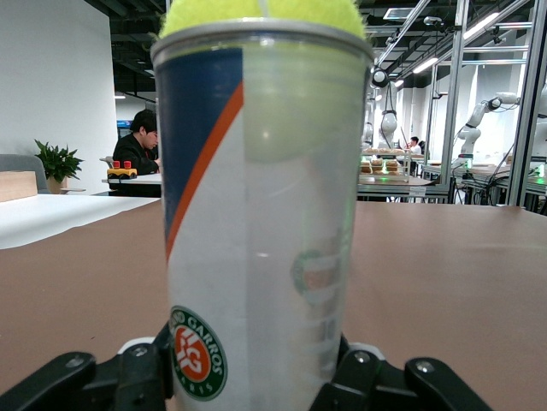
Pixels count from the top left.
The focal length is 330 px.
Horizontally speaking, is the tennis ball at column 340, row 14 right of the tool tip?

yep

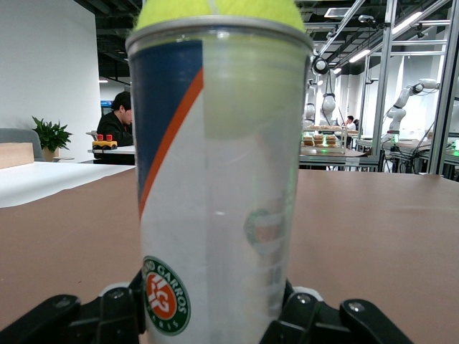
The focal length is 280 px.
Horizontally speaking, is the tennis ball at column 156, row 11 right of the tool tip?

nope

